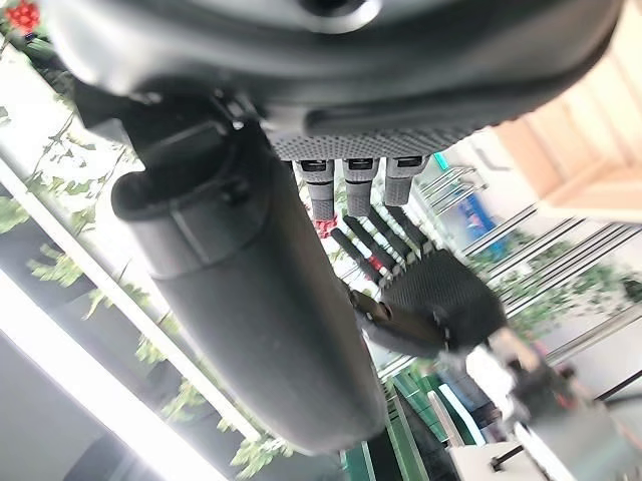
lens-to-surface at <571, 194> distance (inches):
21.0
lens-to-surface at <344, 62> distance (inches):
1.9
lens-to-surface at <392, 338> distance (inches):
11.3
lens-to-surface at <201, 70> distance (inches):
2.0
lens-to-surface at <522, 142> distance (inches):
21.5
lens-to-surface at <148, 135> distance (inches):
2.1
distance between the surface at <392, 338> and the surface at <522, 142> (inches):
18.8
